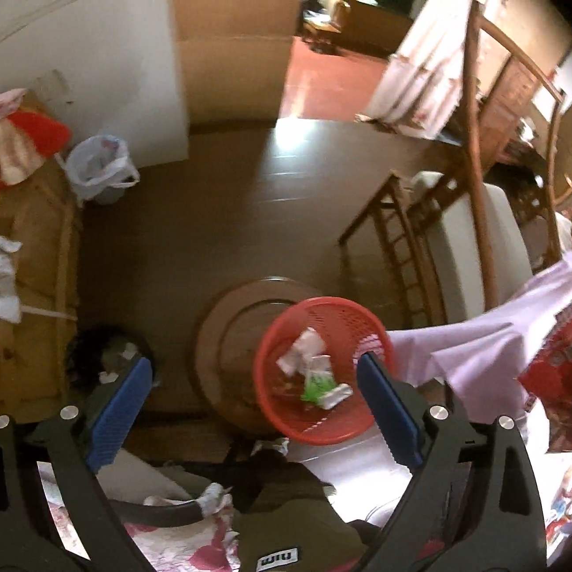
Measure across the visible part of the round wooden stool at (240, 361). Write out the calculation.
Real span ≈ 30.5 cm
Endpoints: (221, 418), (270, 276)
Span in pixels = sqrt((270 - 221)^2 + (418 - 276)^2) = 150 px
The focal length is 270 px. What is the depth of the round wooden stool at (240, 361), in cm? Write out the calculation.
Depth = focal length * real span / span in pixels = 270 * 30.5 / 150 = 54.9 cm
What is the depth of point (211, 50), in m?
0.866
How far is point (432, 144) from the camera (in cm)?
137.2
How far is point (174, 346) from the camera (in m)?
0.870
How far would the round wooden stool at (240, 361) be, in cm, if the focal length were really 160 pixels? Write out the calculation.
Depth = focal length * real span / span in pixels = 160 * 30.5 / 150 = 32.5 cm
